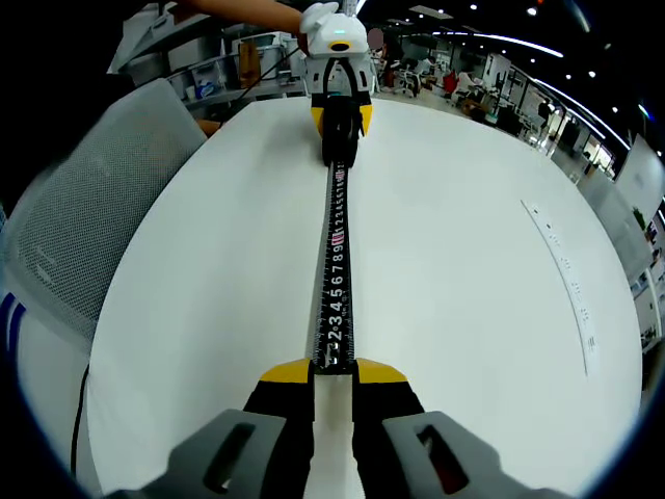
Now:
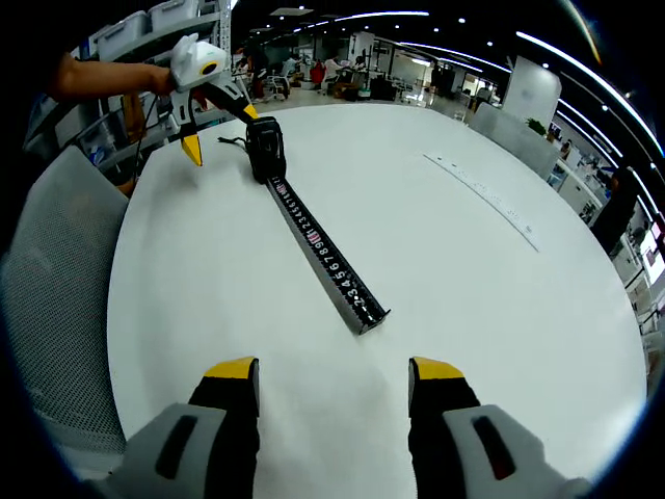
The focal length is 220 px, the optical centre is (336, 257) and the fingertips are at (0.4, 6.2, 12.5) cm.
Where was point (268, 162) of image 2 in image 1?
[337, 143]
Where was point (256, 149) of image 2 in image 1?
[327, 126]
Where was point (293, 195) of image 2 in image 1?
[345, 185]
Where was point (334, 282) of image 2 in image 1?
[322, 298]
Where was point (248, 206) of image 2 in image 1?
[305, 184]
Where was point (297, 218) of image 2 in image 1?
[335, 211]
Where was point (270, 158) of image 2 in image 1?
[341, 139]
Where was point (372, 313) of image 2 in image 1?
[340, 356]
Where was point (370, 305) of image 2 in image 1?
[344, 346]
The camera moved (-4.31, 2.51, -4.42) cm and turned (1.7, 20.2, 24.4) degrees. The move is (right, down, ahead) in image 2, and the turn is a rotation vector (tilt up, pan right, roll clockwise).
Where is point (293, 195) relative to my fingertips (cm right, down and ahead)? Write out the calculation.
In image 1: (345, 185)
Lens distortion: small
Corrected for the turn = (345, 185) rotated by (-1.7, -20.2, -24.4) degrees = (236, 207)
Disparity in x = 236 - 293 = -57 px
Pixels from centre = 236 - 336 = -100 px
Depth = (focal length · move right - pixels from centre · move ahead) / disparity = (220 · (-4.31) - (-100) · (-4.42)) / (-57) = (-948.2 - 442) / (-57) = -1390.2 / (-57) = 24.4 cm
Right of the camera ≈ -4.9 cm
Down from the camera ≈ -7.2 cm
Offset = (right, down, depth) - fingertips = (-4.9, -7.2, 24.4) - (0.4, 6.2, 12.5) = (-5.3, -13.4, 11.9) cm
Is that point where the fingertips would close? no
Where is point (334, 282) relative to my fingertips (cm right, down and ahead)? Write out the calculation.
In image 1: (322, 298)
Lens distortion: small
Corrected for the turn = (322, 298) rotated by (-1.7, -20.2, -24.4) degrees = (263, 327)
Disparity in x = 263 - 334 = -71 px
Pixels from centre = 263 - 336 = -73 px
Depth = (focal length · move right - pixels from centre · move ahead) / disparity = (220 · (-4.31) - (-73) · (-4.42)) / (-71) = (-948.2 - 322.66) / (-71) = -1270.86 / (-71) = 17.9 cm
Right of the camera = (x - centre x) · depth / focal length = (334 - 336) · 17.9 / 220 = -0.2 cm
Down from the camera = (y - centre y) · depth / focal length = (282 - 257) · 17.9 / 220 = 2.0 cm
Offset = (right, down, depth) - fingertips = (-0.2, 2.0, 17.9) - (0.4, 6.2, 12.5) = (-0.6, -4.2, 5.4) cm
Is that point where the fingertips would close? no
